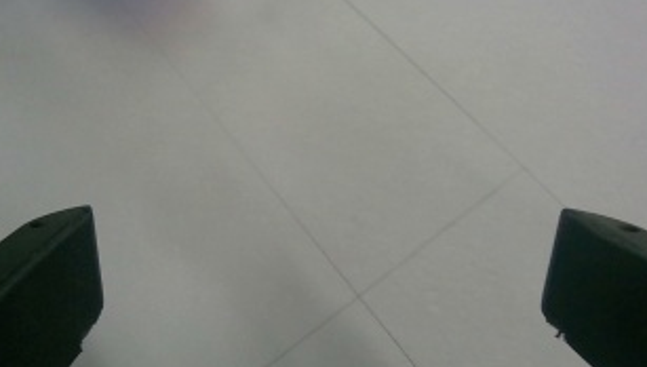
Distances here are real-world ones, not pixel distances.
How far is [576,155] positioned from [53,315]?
0.695 feet

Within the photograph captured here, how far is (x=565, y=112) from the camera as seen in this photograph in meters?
0.221

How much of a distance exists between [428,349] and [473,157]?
0.277 ft

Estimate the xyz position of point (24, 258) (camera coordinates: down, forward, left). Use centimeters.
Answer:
(1.1, 6.6, 4.6)

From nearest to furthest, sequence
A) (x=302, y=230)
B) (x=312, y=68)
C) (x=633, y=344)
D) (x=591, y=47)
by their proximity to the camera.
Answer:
1. (x=633, y=344)
2. (x=302, y=230)
3. (x=312, y=68)
4. (x=591, y=47)

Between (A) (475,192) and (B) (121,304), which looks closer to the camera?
(B) (121,304)

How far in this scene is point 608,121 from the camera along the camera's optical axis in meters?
0.222

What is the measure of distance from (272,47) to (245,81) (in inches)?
0.93

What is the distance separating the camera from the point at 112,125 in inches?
7.50

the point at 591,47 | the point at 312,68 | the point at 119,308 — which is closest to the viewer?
the point at 119,308

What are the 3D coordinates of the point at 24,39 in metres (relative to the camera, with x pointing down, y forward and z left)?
(-0.068, 0.204, 0.141)

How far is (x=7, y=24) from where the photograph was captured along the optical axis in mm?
206

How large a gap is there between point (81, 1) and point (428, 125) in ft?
0.584

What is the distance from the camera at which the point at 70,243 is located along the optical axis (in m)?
0.077

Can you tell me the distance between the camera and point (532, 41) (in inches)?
9.39

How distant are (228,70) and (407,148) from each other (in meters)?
0.088

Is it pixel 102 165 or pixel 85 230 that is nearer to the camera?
pixel 85 230

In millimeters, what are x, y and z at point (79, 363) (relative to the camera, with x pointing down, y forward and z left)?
(63, 149, 85)

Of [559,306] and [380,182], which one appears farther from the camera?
[380,182]

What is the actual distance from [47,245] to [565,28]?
0.256 meters

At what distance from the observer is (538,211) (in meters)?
0.197

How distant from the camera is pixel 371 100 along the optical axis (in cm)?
21.2

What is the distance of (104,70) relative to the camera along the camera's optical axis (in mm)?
202
